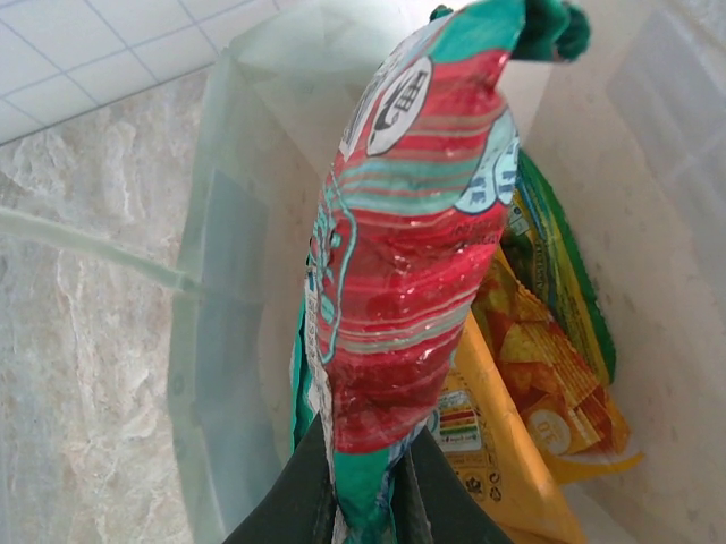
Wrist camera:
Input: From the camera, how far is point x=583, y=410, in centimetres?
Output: 20.1
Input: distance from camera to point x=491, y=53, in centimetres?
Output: 5.8
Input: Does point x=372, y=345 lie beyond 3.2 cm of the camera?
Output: yes
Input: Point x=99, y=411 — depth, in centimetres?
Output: 40.8
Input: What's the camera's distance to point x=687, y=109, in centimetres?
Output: 12.5
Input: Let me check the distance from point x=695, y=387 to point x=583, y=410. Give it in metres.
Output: 0.052
